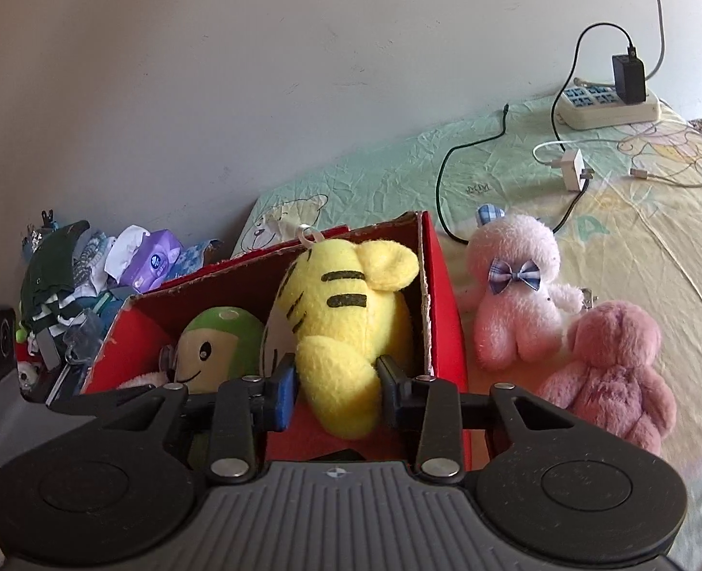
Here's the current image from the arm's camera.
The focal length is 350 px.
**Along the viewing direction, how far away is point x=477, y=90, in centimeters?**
Somewhere near 50.3 centimeters.

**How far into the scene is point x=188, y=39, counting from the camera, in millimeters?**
That's 442 millimeters.

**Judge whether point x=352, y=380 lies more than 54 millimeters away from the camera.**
Yes.

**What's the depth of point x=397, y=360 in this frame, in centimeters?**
13.5 centimeters from the camera.

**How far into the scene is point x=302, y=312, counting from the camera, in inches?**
About 5.4 inches.

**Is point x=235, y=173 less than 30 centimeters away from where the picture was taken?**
No.

